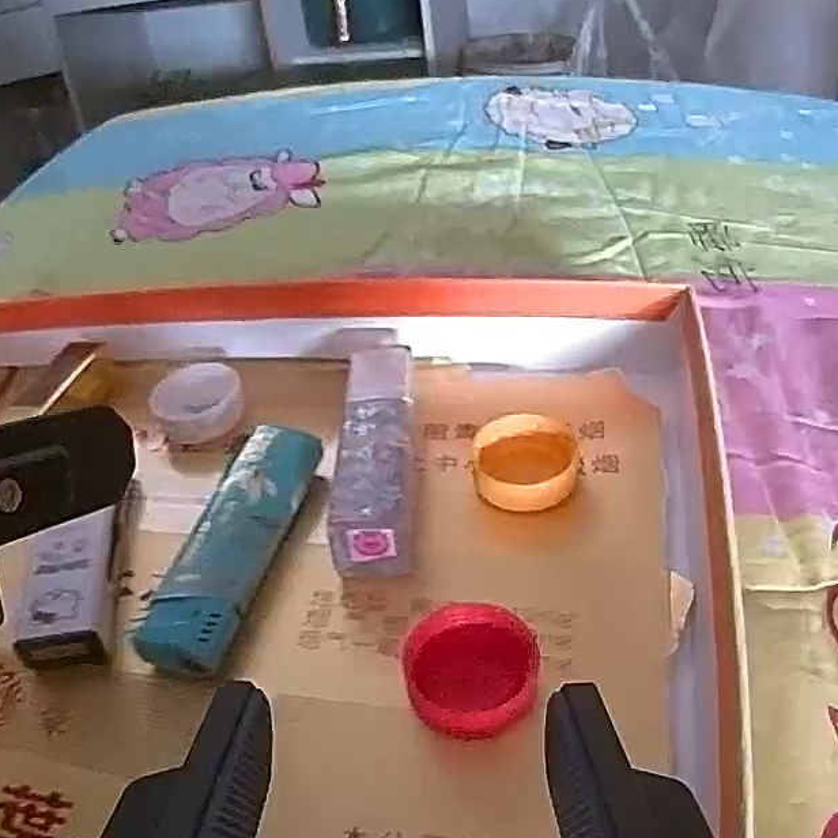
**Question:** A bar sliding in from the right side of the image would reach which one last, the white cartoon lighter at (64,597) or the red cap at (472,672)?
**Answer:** the white cartoon lighter

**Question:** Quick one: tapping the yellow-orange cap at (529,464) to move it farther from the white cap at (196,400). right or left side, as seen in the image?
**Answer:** left

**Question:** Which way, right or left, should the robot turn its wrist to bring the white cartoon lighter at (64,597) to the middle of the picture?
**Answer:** left

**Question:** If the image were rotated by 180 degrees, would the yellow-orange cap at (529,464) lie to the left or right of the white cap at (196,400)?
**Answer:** left

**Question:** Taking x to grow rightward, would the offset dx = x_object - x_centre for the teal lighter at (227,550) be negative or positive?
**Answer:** negative

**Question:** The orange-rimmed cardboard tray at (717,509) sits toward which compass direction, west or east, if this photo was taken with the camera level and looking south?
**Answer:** west

